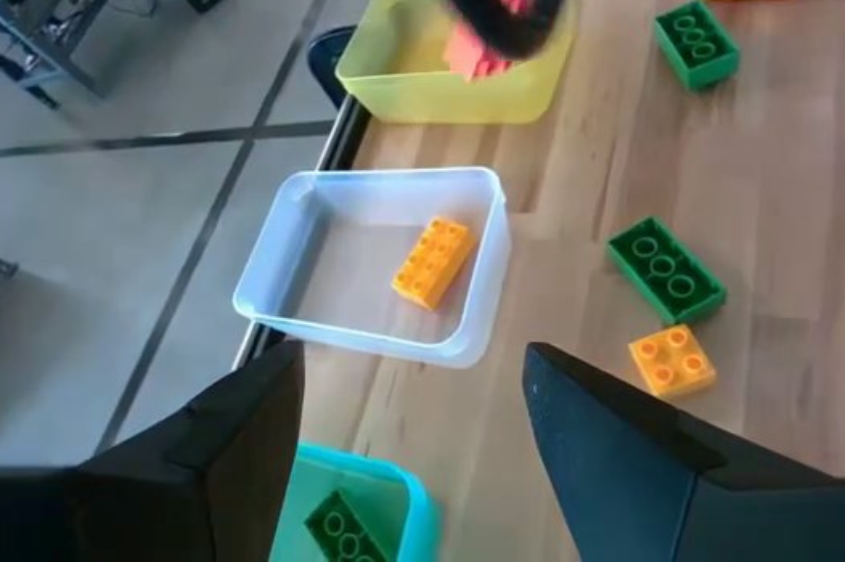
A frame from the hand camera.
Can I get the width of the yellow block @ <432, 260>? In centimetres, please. About 3.8 centimeters.
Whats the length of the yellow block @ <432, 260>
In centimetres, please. I'd say 6.7 centimeters.
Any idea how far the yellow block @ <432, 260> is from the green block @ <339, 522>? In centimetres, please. Somewhere around 18.6 centimeters.
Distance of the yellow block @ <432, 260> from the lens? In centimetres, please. Maybe 37.8 centimeters.
